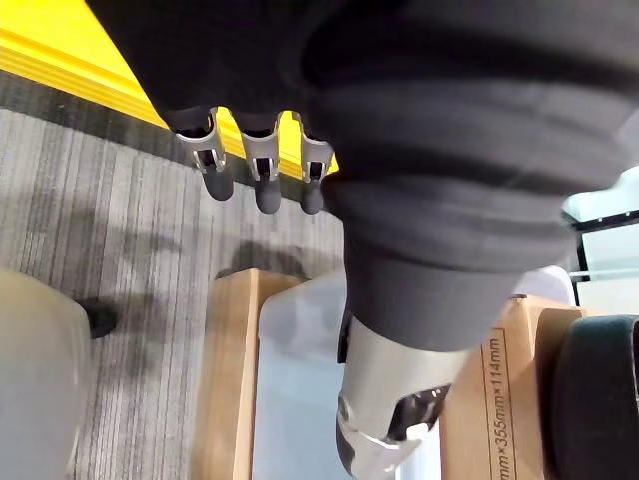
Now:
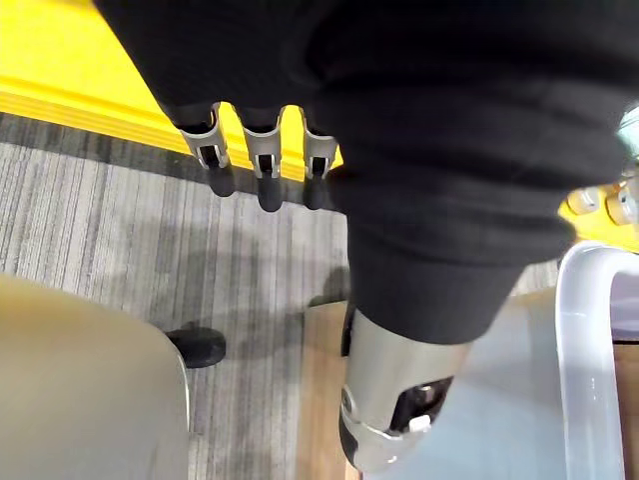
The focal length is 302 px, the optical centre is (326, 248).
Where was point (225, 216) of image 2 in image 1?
[120, 175]
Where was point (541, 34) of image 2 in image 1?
on the gripper
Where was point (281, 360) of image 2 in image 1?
[182, 332]
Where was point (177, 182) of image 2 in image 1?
[61, 132]
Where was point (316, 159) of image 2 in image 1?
on the gripper
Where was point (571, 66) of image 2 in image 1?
on the gripper
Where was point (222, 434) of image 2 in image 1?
[108, 410]
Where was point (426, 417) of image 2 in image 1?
on the gripper
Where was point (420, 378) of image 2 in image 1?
moved
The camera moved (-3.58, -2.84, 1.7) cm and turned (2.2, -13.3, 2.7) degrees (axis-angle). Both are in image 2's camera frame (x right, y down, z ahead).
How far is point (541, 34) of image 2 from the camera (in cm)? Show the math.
Match in image 1: it moves with the camera, so can't triangulate
Depth: about 4.2 cm
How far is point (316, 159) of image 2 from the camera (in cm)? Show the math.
Match in image 1: it moves with the camera, so can't triangulate
Depth: about 15.3 cm
